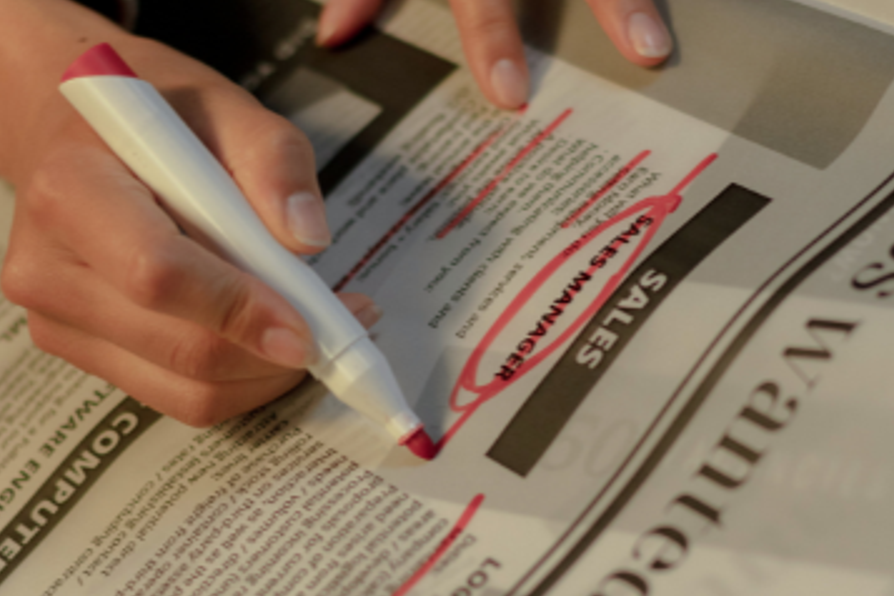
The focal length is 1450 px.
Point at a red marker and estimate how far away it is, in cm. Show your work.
Pixel: (236, 231)
Opposite edges: (81, 56), (431, 457)
Size in the image = sqrt((431 - 81)^2 + (457 - 56)^2) = 532 px
Actual size ≈ 11.5 cm
Distance = focal length * actual size / size in the image = 1450 * 11.5 / 532 = 31.3 cm
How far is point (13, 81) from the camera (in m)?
0.37
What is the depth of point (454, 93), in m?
0.39
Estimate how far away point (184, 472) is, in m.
0.33
